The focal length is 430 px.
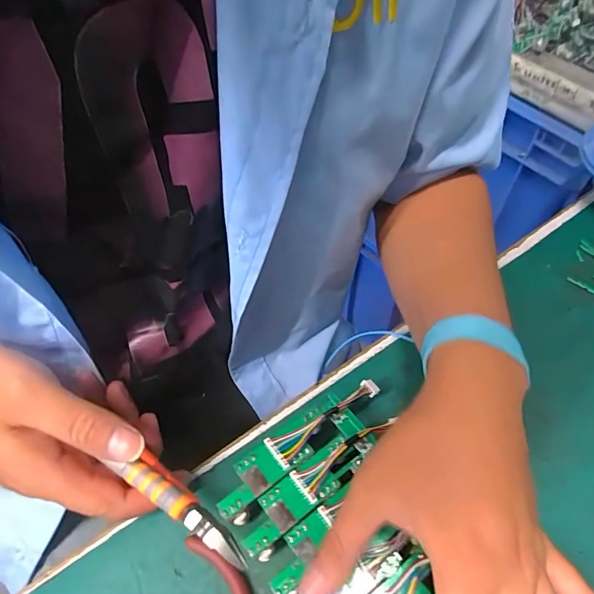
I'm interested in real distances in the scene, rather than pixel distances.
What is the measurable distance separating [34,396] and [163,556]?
12.8 cm

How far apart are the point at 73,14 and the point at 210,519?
0.753ft

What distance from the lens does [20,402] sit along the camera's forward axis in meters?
0.214

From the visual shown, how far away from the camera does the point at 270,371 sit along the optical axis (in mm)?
382

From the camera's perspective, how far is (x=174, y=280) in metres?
0.269

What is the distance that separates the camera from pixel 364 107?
251mm

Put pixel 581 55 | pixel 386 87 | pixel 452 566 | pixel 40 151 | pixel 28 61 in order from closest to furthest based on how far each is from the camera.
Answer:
pixel 452 566 → pixel 28 61 → pixel 40 151 → pixel 386 87 → pixel 581 55

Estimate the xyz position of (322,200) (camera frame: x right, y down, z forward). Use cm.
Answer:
(1.7, -5.7, 27.8)

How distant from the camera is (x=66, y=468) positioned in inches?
8.94

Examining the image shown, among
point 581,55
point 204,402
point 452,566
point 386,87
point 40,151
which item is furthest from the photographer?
point 581,55

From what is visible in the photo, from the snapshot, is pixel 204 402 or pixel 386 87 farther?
pixel 204 402

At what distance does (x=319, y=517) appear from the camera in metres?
0.225

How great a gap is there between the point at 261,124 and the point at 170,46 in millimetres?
47

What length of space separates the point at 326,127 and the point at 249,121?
0.052 metres

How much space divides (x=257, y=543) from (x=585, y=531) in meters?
0.236

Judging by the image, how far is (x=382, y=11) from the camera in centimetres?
22.5

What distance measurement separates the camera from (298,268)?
1.019 feet

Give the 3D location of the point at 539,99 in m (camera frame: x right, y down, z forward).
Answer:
(0.265, -0.208, 0.492)

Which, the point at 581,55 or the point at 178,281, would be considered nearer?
the point at 178,281

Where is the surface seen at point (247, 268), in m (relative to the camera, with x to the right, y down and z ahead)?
(-0.028, -0.014, 0.262)

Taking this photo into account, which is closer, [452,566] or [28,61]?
[452,566]

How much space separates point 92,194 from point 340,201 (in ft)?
0.460

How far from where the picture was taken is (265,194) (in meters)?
0.237
